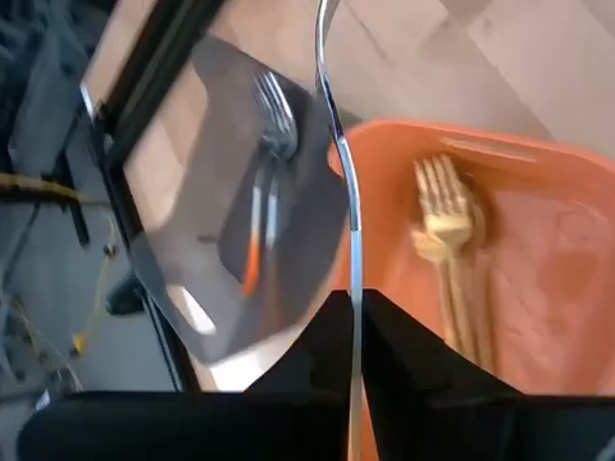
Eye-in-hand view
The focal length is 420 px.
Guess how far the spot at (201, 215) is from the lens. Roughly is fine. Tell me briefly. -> I'd say 40 centimetres.
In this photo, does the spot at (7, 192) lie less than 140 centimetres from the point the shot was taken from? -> nope
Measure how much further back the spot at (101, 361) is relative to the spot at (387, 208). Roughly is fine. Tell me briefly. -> Around 227 centimetres deeper.
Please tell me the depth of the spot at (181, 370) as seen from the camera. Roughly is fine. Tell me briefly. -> I'd estimate 42 centimetres.
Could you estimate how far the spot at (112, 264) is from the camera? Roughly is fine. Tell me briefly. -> About 240 centimetres.
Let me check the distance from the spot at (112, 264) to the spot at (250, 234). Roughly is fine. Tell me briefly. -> Around 231 centimetres, point to point.
